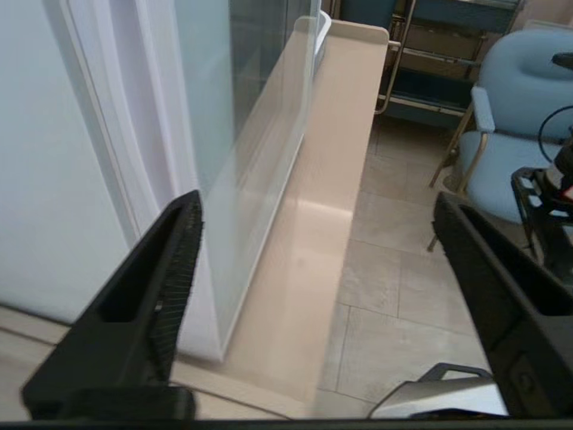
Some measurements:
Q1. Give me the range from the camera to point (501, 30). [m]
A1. 1.619 m

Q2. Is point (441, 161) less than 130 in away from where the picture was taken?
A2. yes

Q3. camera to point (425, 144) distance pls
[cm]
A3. 210.7 cm

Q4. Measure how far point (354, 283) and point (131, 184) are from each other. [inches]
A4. 54.9 in

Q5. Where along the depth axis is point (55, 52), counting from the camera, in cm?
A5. 14.9 cm

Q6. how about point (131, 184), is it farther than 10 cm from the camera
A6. yes

